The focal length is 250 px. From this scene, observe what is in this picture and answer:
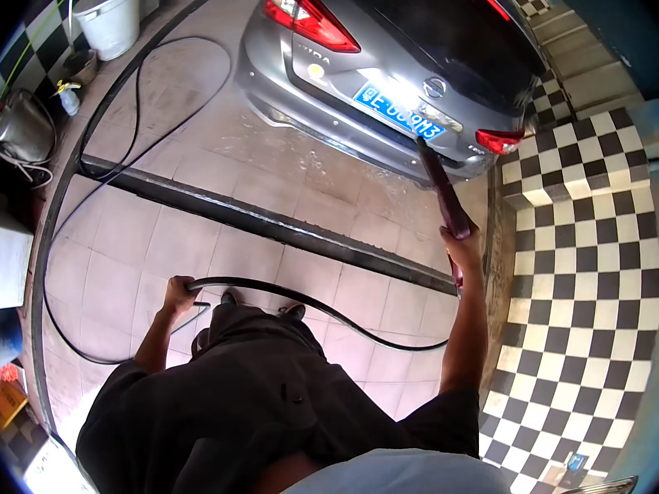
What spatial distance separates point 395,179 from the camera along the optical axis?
1682 millimetres

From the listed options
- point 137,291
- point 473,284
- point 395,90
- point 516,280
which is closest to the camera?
point 473,284

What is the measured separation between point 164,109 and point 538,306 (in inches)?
142.91

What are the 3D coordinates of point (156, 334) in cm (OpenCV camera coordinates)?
(-32.8, 16.3, 37.8)

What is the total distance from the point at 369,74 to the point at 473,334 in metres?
0.938

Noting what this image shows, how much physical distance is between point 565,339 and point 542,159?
74.98 inches

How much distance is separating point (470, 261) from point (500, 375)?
2.697 metres

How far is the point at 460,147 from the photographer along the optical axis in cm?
108.2

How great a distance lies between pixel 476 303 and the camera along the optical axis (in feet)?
1.249

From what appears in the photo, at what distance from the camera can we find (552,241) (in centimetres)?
193.4

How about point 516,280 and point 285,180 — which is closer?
point 285,180

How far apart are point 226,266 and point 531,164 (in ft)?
9.599

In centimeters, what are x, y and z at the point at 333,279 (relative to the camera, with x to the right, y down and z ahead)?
(2.1, 19.7, 152.6)

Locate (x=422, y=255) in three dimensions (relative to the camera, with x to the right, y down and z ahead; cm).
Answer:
(71.6, 6.8, 186.1)

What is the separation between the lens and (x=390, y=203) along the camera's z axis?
66.94 inches

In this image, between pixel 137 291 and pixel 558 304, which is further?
pixel 558 304

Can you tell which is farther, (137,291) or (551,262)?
(551,262)

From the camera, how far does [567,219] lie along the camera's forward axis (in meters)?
1.780

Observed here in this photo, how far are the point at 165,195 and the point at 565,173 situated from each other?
3.327 meters

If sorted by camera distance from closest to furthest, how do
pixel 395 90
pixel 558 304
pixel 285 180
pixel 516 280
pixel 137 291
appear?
pixel 395 90, pixel 137 291, pixel 285 180, pixel 558 304, pixel 516 280

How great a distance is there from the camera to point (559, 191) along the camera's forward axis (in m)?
1.788

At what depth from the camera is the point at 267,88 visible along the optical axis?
93.9cm

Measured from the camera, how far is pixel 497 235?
85.99 inches
